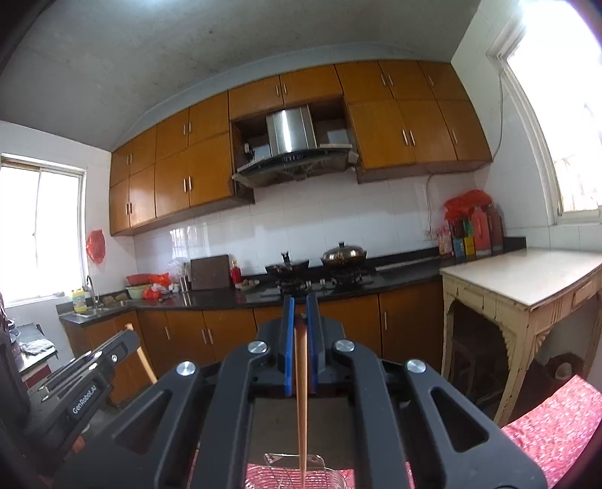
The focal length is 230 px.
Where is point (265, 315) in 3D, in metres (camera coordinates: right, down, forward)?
(-0.211, 0.420, 1.336)

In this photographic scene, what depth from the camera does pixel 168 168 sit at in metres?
1.667

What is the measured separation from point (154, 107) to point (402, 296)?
8.974 feet

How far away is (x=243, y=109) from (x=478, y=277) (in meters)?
1.868

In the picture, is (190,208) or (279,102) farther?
(190,208)

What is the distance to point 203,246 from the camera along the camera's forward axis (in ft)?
6.653

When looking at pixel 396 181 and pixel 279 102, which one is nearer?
pixel 279 102

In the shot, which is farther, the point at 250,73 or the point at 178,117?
the point at 178,117

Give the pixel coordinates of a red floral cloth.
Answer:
(545, 432)

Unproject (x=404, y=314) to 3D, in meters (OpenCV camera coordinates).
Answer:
(0.603, 0.398, 1.200)

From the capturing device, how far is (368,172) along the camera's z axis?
4.825 feet

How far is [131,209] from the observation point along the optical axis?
1762mm

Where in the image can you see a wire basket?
[270,469]

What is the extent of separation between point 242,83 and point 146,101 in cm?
102.7

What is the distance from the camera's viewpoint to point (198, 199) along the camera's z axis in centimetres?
161.5

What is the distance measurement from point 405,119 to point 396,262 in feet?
3.598

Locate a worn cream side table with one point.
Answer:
[526,286]

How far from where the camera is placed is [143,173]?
1.725 meters

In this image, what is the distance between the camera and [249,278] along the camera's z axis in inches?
75.00

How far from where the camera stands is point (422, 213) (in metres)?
1.688
